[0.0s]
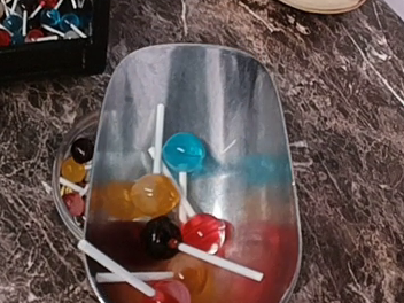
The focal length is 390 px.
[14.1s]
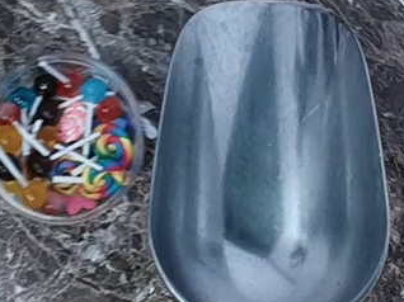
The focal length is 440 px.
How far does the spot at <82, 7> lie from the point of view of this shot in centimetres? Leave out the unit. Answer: 26.7
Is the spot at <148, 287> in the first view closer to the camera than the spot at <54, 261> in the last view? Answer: Yes
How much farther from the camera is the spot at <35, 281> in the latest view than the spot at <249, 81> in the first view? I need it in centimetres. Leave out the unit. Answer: 10.6
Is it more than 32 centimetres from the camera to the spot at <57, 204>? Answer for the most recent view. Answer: No
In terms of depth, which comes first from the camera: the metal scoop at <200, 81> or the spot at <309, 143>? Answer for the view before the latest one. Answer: metal scoop at <200, 81>
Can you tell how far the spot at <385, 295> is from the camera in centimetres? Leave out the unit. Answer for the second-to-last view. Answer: 29.7
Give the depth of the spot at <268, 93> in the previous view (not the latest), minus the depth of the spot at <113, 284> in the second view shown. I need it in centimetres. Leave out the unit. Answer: -12.5
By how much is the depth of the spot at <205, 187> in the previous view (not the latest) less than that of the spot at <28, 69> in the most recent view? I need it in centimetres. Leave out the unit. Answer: 11.8
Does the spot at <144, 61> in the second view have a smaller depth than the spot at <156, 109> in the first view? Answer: No
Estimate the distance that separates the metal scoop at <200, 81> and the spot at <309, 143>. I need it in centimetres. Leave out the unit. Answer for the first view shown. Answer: 20.3
